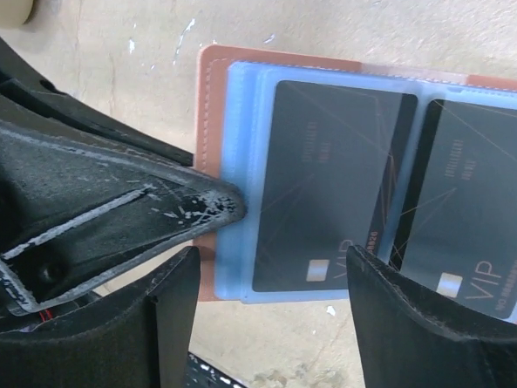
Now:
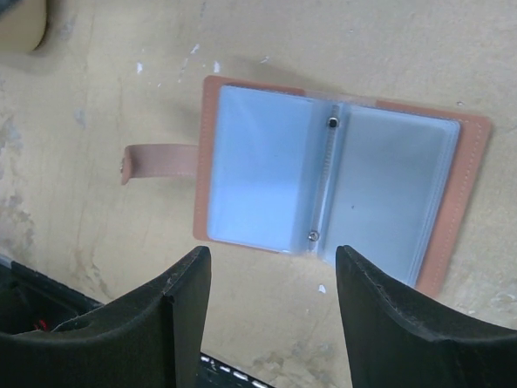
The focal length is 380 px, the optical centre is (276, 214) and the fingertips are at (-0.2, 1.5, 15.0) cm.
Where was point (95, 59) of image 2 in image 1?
[86, 36]
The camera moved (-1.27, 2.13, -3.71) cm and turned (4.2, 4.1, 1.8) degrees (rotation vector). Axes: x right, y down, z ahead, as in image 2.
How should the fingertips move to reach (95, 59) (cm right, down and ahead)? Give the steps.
Match in image 1: (86, 36)
Lens distortion: small
With the camera's turn undone = (86, 36) rotated by (-4.2, -4.1, -1.8) degrees = (52, 69)
Disparity in x = 52 − 95 = -43 px
Pixels from centre = 52 − 276 = -224 px
Depth = (focal length × move right − pixels from centre × move ahead) ÷ disparity = (380 × (-1.27) − (-224) × (-3.71)) ÷ (-43) = (-482.6 − 831.04) ÷ (-43) = -1313.64 ÷ (-43) = 30.5 cm
Right of the camera ≈ -14.7 cm
Down from the camera ≈ -12.6 cm
From the fingertips = (right, down, depth) − fingertips = (-14.7, -12.6, 30.5) − (-0.2, 1.5, 15.0) = (-14.5, -14.1, 15.5) cm
Between the fingers? no
